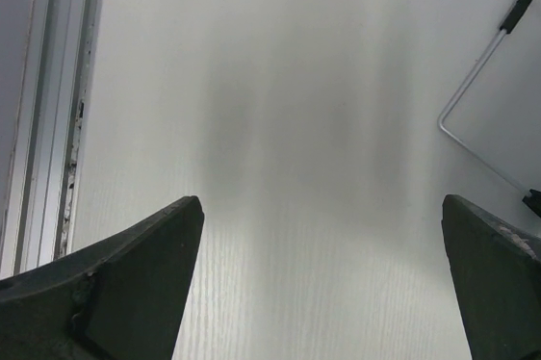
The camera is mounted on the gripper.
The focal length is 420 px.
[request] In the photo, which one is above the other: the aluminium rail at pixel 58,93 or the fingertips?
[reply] The aluminium rail at pixel 58,93 appears above the fingertips in the photo.
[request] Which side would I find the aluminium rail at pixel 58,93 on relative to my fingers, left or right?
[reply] Left, no doubt.
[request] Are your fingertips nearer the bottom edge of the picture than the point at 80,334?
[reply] No.
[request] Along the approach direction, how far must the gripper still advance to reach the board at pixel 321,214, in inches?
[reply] About 3.3 in, forward only.
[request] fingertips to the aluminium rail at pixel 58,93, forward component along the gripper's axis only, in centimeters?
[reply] 14.1 cm forward.
